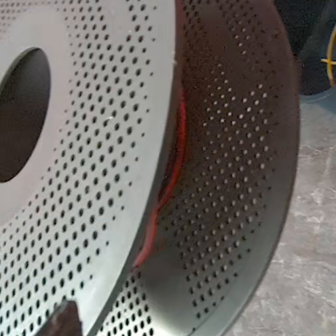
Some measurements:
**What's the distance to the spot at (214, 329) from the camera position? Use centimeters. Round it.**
Approximately 18 centimeters.

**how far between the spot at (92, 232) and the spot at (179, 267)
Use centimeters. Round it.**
Roughly 7 centimeters.

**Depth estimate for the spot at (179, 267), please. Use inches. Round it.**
Its depth is about 8 inches.

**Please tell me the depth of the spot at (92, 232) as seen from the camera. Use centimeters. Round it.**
Roughly 14 centimeters.

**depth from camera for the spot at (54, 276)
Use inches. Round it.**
6 inches.

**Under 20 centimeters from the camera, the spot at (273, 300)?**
no

